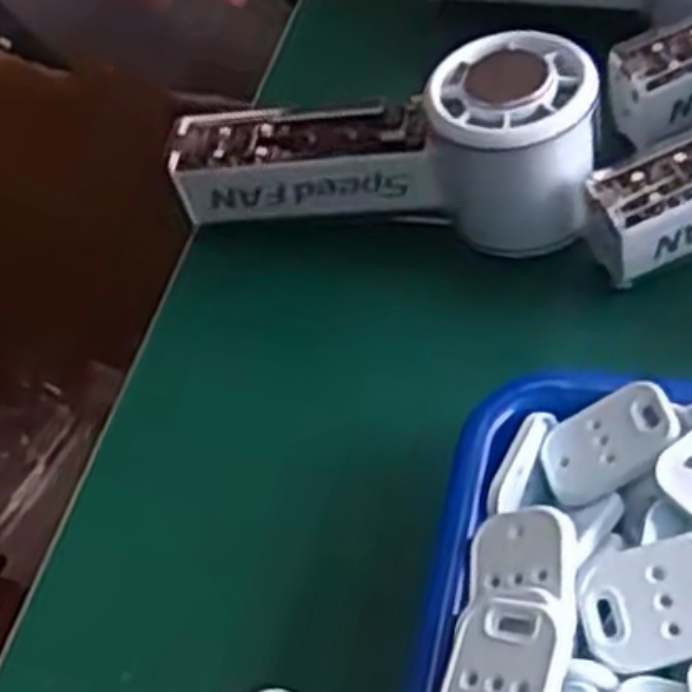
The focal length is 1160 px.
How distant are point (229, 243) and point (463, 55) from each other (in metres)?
0.112

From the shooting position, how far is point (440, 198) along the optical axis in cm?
41.5

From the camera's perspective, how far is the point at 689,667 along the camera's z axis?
0.266 metres

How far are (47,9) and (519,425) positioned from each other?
2.094 feet

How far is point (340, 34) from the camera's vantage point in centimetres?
54.8

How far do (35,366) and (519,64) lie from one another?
63.3cm

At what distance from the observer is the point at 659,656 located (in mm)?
271

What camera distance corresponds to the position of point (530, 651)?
0.267 meters

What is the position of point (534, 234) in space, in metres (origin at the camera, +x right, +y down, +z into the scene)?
(0.067, -0.039, 0.409)

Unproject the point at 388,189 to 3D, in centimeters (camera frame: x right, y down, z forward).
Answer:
(1.6, -5.6, 41.9)

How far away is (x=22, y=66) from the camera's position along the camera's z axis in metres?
0.802

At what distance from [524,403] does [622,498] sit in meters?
0.043

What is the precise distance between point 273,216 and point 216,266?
3.0 centimetres

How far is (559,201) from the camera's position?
0.398 metres

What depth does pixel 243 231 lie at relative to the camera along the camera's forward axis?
0.442 metres

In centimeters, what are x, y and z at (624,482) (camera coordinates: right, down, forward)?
(7.6, 3.7, 31.1)

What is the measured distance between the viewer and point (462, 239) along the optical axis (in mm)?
422

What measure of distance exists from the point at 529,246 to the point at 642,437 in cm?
11.8
